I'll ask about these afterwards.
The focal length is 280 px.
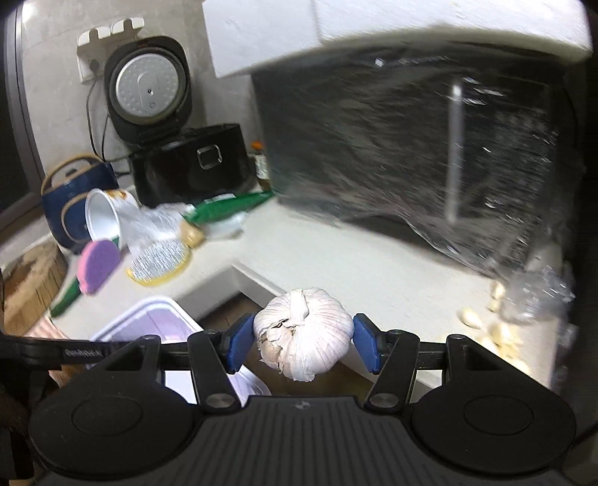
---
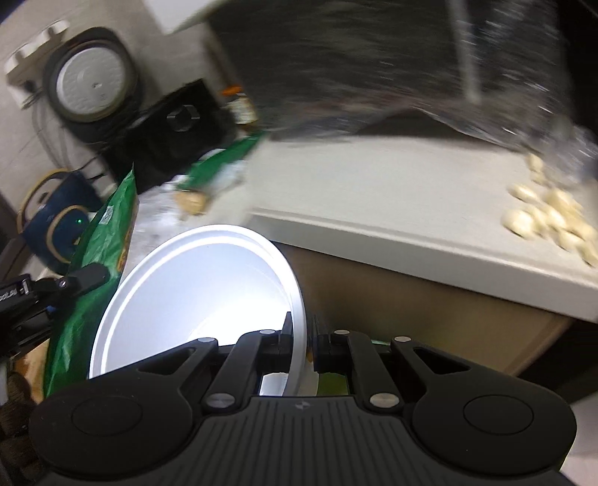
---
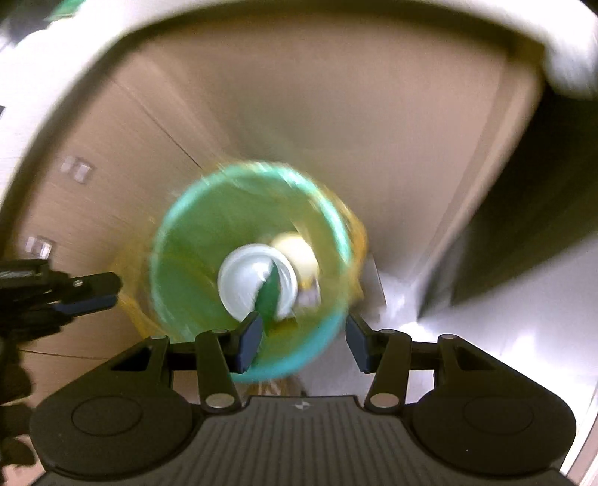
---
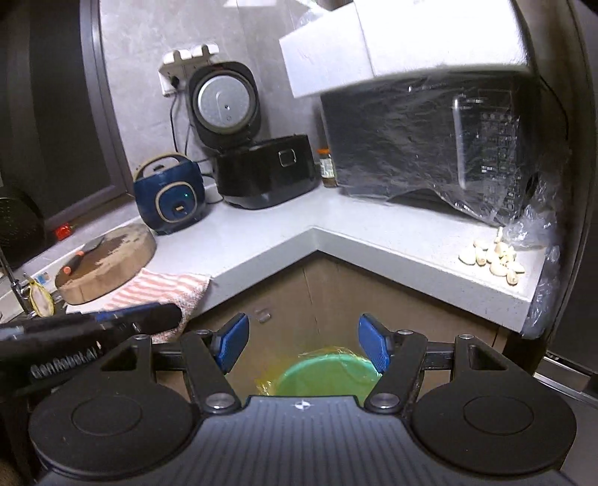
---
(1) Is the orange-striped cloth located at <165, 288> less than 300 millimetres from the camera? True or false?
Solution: False.
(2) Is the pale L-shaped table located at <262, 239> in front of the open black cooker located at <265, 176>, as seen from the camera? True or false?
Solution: True.
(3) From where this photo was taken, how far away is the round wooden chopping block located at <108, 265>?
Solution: Depth: 510 millimetres.
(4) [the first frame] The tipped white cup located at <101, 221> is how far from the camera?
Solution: The camera is 510 millimetres from the tipped white cup located at <101, 221>.
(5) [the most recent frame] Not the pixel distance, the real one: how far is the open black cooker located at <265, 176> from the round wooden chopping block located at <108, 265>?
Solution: About 452 millimetres.
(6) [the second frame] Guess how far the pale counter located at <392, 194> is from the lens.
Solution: Close to 278 millimetres.
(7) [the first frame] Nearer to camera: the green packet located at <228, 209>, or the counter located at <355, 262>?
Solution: That would be the counter.
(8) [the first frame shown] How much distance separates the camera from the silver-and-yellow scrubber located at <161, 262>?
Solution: Maybe 422 millimetres.
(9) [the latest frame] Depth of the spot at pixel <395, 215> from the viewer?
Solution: Somewhere near 544 millimetres.
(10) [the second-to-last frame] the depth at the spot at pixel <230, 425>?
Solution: It's roughly 47 millimetres from the lens.
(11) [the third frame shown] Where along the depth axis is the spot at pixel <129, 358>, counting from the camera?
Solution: The depth is 70 millimetres.
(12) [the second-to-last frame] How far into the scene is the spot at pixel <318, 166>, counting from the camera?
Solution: Around 333 millimetres.
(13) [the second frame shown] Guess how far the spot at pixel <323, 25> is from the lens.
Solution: About 235 millimetres from the camera.
